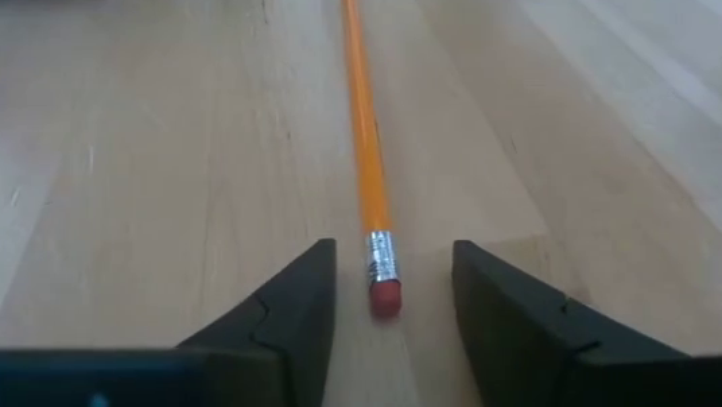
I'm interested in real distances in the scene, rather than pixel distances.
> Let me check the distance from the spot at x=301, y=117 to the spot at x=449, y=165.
3.8 cm
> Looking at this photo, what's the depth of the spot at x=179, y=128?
10.5 cm
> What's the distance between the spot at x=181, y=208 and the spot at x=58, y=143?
3.7 cm
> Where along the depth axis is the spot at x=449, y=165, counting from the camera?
10.1 cm
